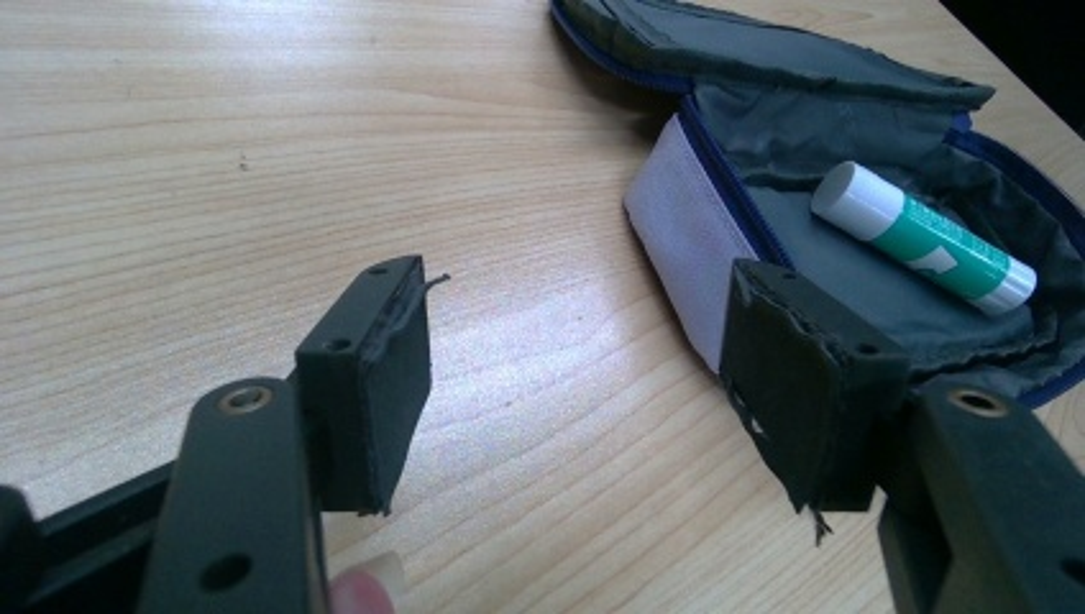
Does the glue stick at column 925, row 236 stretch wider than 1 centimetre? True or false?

true

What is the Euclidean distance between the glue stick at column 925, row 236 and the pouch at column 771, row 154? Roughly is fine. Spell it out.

seven centimetres

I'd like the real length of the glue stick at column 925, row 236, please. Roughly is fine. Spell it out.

ten centimetres

